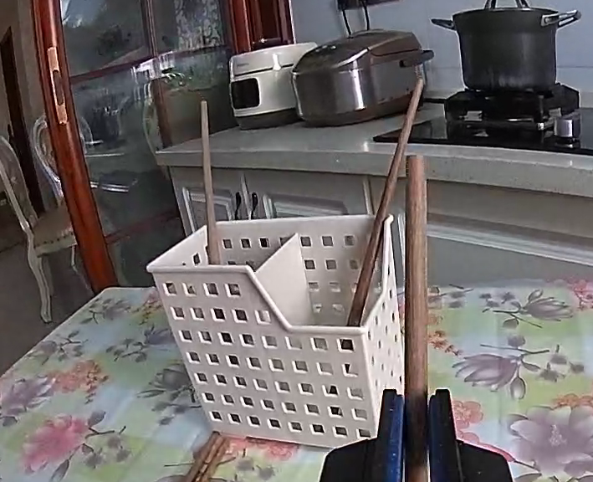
Point x=201, y=24 is at a depth of 1.67 m.
Judging by eye, point x=5, y=69 is 4.92 m from the camera.
Point x=94, y=419 lies at roughly 0.44 m from the camera.
The actual distance between point x=21, y=337 and point x=150, y=37 is close to 1.79 m.
